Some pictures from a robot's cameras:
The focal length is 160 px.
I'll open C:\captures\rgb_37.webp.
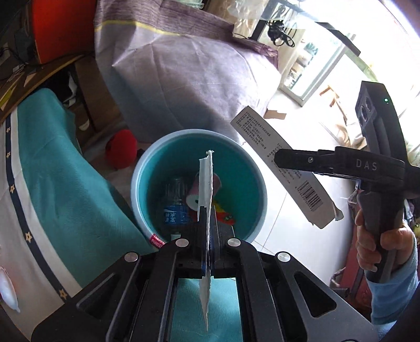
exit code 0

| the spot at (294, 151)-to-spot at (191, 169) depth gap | 0.26 m |
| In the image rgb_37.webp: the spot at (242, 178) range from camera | 0.33 m |
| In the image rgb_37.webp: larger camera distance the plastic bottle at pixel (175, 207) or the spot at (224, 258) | the plastic bottle at pixel (175, 207) |
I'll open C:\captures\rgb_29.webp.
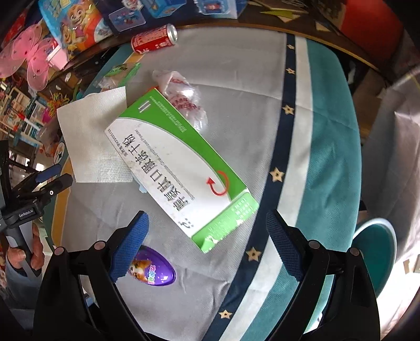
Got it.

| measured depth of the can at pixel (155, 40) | 0.24 m |
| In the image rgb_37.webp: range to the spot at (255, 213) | 0.27 m |
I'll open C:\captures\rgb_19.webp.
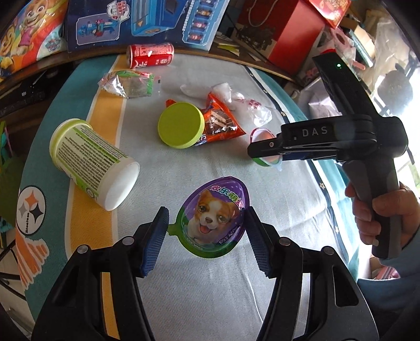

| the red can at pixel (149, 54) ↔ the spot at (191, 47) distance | 0.17 m |
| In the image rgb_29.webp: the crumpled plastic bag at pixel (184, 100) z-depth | 0.18 m |
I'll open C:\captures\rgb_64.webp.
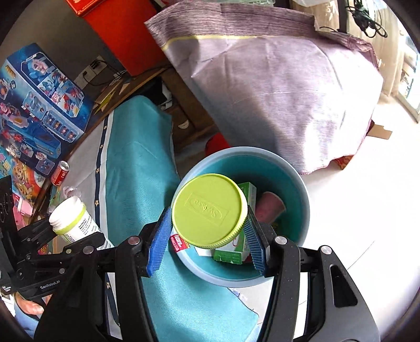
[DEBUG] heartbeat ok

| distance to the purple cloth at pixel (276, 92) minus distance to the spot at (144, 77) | -0.19 m |
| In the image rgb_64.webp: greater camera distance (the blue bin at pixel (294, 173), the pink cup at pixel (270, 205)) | the pink cup |
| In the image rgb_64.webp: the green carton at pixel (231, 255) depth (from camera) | 0.27 m |
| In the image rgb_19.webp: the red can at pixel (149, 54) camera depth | 0.24 m |
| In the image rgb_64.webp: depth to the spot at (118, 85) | 0.54 m |
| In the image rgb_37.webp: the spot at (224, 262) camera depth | 0.07 m |
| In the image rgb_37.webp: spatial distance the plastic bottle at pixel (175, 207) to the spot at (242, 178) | 0.16 m |
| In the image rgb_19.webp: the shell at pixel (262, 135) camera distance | 0.22 m |
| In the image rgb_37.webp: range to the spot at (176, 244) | 0.08 m |
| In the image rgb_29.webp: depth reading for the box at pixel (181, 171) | 0.14 m |
